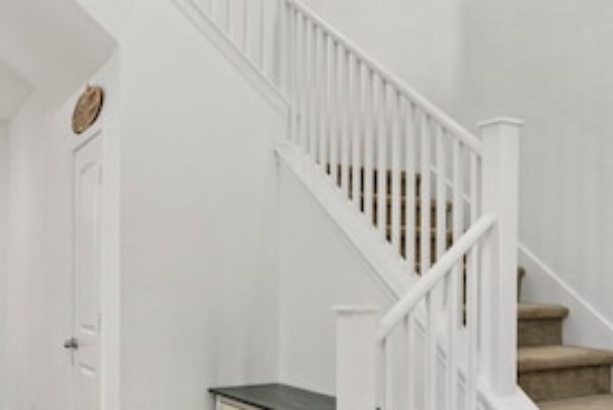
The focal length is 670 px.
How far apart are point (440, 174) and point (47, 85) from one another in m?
2.70

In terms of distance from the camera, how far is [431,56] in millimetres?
4215

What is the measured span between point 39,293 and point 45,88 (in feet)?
4.95

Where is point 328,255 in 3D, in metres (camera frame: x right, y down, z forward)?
(0.10, 0.25, 3.19)

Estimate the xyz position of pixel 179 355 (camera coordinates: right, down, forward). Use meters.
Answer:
(-0.63, 0.74, 3.20)

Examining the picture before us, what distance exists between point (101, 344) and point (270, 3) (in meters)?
2.17

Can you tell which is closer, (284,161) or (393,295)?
(393,295)

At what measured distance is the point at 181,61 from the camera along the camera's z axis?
3.39 meters

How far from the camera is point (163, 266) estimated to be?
10.5ft

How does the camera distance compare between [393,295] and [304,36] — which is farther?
[304,36]

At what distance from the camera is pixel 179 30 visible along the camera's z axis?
3409 mm

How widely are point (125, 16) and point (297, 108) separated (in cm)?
95

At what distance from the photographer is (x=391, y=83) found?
2979 mm

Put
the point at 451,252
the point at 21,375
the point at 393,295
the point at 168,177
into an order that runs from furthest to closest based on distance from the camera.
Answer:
the point at 21,375
the point at 168,177
the point at 393,295
the point at 451,252

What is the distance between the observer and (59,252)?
4279 mm

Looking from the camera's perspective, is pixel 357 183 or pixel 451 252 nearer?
pixel 451 252

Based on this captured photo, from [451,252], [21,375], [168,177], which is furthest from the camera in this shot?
[21,375]

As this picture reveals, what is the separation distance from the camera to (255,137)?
3.55 metres

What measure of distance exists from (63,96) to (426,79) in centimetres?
224

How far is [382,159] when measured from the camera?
2948 millimetres

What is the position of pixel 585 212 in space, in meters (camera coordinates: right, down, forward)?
(1.32, 0.06, 3.33)

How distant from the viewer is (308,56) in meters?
3.60

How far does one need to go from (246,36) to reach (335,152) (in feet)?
2.99
